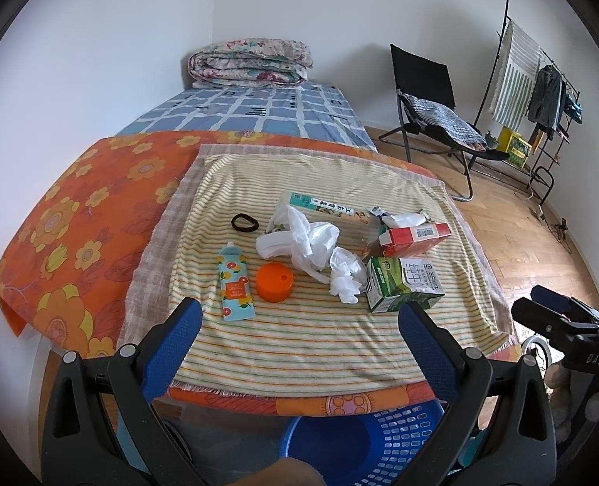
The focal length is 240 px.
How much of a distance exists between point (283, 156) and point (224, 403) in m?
0.48

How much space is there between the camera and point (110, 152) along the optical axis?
50.3 cm

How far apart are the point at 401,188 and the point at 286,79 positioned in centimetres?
108.3

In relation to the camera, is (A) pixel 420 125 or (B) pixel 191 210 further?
(A) pixel 420 125

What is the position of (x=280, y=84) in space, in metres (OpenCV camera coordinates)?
(-0.108, -0.924, 1.159)

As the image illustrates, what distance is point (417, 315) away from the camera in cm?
9.4

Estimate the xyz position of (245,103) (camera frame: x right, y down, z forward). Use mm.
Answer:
(-239, -611, 898)

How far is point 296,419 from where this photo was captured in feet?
0.79

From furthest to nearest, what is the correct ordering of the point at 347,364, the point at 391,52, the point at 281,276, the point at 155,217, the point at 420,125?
1. the point at 391,52
2. the point at 420,125
3. the point at 155,217
4. the point at 281,276
5. the point at 347,364

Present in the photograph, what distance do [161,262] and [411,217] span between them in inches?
15.43

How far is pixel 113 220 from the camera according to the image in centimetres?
34.0

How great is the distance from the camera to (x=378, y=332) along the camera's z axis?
0.899 ft

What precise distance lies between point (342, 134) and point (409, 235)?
588 mm

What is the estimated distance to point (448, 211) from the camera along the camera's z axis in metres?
0.48

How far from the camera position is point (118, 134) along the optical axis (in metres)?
0.63

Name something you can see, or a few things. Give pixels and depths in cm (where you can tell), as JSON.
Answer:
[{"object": "red box", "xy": [412, 237], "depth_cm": 28.9}, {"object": "long snack packet", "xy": [319, 205], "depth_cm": 33.2}, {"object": "folded quilt", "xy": [250, 62], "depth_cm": 104.3}, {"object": "orange flowered cloth", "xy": [84, 206]}, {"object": "striped towel", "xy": [296, 344], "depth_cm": 25.4}, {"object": "clothes rack", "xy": [506, 17]}]

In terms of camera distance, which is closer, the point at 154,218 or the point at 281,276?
the point at 281,276

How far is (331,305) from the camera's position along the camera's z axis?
29.0cm
